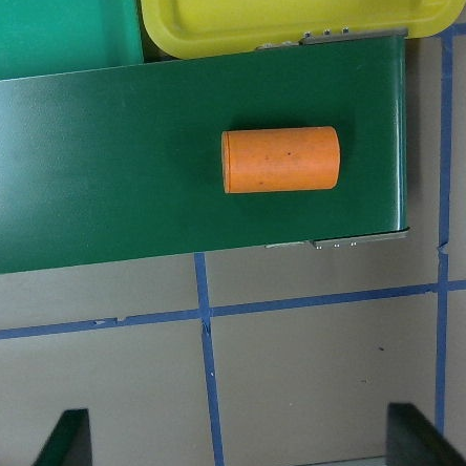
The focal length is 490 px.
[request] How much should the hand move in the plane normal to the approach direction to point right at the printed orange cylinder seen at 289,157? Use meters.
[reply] The sideways and vertical offset from the gripper's axis to the printed orange cylinder seen at 289,157 is 0.051 m right and 0.096 m up.
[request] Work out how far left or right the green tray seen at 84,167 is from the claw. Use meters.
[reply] The horizontal offset in the image from the tool tip to the green tray seen at 84,167 is 0.102 m left.
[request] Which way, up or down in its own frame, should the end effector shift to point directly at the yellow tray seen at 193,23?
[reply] For pointing at the yellow tray seen at 193,23, the required vertical shift in the end effector's frame is up.
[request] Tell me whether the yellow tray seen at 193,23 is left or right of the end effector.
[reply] Measured against the claw, the yellow tray seen at 193,23 lies left.
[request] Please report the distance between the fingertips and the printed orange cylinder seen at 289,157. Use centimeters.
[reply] The printed orange cylinder seen at 289,157 sits 22.7 cm from the gripper's fingertips.
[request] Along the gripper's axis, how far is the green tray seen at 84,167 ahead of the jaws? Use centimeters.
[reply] The fingertips would draw level with the green tray seen at 84,167 after a forward move of 23.1 cm.
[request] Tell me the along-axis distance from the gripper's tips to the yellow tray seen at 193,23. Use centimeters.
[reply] In the pointing direction, the distance still to close between the jaws and the yellow tray seen at 193,23 is 28.6 cm.
